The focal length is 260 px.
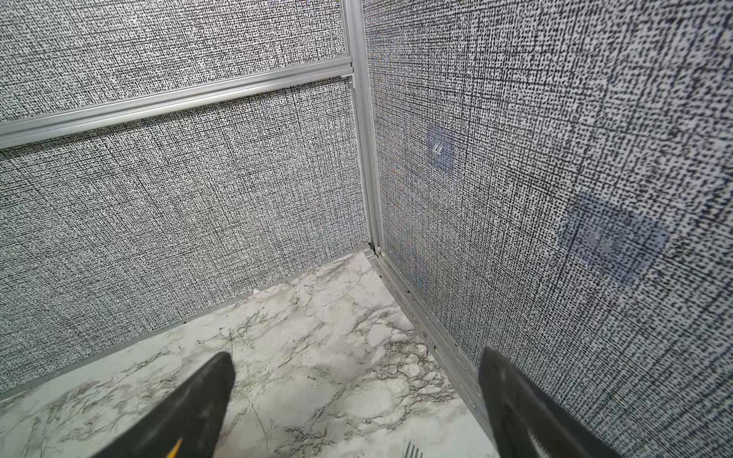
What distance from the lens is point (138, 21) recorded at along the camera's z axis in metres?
0.423

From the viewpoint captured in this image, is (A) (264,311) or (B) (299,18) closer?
(B) (299,18)

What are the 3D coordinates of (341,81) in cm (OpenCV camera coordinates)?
(-3.6, -30.3, 59.1)

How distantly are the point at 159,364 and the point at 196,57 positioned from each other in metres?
0.612

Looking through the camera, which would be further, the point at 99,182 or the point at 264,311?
the point at 264,311

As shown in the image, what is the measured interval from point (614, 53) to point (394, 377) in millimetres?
513

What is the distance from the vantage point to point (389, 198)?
66.8 centimetres

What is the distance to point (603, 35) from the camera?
0.192 meters

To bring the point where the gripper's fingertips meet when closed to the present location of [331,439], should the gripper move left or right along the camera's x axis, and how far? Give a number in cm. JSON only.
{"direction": "left", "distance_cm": 4.3}

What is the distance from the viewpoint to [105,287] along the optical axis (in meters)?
0.587

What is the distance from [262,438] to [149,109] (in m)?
0.585

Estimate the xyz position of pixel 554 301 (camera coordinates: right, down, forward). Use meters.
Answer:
(0.235, 0.088, 0.304)

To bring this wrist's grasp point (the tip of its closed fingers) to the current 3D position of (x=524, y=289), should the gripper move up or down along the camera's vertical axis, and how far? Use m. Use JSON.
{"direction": "down", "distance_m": 0.032}

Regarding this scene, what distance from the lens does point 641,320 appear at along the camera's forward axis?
227 millimetres

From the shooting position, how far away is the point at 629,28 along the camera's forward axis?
17.8 centimetres

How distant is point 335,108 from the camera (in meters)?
0.615

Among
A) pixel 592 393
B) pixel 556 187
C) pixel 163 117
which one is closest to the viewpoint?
pixel 556 187

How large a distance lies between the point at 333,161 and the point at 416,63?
1.073 feet

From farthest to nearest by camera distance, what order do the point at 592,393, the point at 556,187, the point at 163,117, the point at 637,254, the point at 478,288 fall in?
1. the point at 163,117
2. the point at 478,288
3. the point at 592,393
4. the point at 556,187
5. the point at 637,254

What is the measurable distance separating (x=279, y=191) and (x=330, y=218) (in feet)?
0.547

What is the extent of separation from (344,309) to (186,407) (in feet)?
1.905

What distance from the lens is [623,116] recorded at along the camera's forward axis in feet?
0.645

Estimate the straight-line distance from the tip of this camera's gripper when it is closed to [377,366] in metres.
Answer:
0.473

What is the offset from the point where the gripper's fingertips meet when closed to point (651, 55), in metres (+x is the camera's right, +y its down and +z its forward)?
(0.200, -0.156, 0.078)

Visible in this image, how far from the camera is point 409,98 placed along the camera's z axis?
446 mm

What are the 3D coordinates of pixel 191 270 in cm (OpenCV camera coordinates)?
(-42.3, 11.6, 65.4)
